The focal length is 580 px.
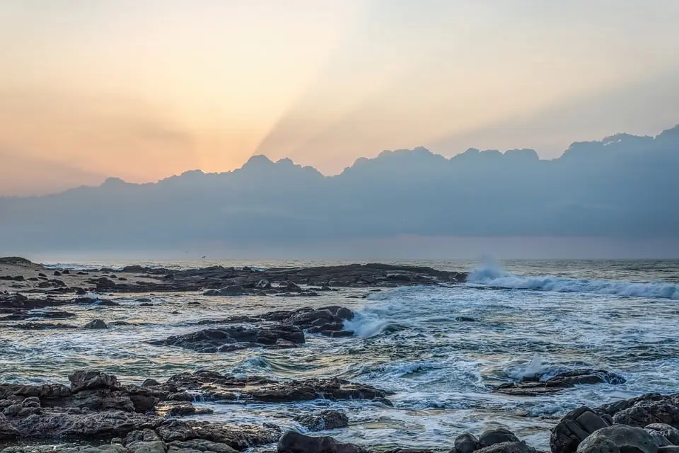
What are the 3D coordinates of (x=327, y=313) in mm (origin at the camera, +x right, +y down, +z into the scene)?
(-653, 4611, 30500)

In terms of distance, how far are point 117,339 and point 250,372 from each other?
8.96 metres

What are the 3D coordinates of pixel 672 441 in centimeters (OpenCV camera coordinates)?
(544, 351, 945)

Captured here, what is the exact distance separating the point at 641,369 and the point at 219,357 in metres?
14.0

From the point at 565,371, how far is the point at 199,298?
3590cm

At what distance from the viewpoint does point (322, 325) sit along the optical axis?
94.8 ft

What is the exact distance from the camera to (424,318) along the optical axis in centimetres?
3284

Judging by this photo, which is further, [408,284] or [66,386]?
[408,284]

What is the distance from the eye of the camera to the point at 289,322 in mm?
30000

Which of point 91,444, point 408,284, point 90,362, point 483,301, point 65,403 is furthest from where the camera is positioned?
point 408,284

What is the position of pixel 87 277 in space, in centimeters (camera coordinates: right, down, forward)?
(-3066, 623, 7025)

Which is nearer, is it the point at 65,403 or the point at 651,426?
the point at 651,426

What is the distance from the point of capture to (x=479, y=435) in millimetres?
10766

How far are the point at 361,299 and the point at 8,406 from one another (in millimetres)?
37832

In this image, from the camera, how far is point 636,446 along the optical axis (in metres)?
8.45

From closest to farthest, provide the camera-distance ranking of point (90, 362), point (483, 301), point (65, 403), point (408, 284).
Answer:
point (65, 403) < point (90, 362) < point (483, 301) < point (408, 284)

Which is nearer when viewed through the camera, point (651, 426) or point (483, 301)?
point (651, 426)

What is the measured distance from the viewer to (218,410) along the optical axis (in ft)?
42.4

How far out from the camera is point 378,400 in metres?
14.2

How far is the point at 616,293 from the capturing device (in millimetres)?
54875

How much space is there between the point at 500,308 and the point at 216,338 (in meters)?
22.4

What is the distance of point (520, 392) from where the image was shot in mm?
15336

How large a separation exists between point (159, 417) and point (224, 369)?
6770 millimetres
